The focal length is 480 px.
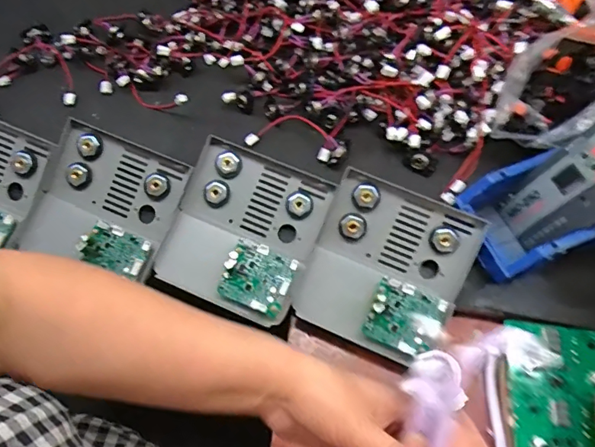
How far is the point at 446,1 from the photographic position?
0.605m

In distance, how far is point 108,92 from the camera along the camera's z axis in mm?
594

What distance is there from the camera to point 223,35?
628 mm

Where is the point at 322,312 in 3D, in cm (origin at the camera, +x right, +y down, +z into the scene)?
(2.7, 9.6, 52.2)

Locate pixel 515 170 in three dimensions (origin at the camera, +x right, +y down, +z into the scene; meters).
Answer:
(0.228, -0.056, 0.518)

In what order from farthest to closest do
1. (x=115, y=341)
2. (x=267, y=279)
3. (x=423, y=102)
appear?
(x=423, y=102)
(x=267, y=279)
(x=115, y=341)

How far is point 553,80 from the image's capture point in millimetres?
597

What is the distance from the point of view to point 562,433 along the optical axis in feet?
1.562

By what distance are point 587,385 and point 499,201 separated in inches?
8.05

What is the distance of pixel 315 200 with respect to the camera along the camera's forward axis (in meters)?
0.529

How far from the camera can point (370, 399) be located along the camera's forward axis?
0.299m

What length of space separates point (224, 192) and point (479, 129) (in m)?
0.305

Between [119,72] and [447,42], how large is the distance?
1.337 ft

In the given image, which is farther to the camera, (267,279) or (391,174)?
(391,174)

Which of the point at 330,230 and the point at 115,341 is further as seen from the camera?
the point at 330,230

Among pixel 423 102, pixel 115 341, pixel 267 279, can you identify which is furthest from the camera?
pixel 423 102

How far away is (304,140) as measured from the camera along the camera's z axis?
0.648 m

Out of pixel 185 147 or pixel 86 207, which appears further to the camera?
pixel 185 147

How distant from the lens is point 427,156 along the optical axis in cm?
58.5

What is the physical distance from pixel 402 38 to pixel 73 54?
1.390 feet

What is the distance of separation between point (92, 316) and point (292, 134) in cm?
42.1

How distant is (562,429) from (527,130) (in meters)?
0.313

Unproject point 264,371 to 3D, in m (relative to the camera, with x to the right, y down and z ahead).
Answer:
(-0.020, 0.090, 0.289)
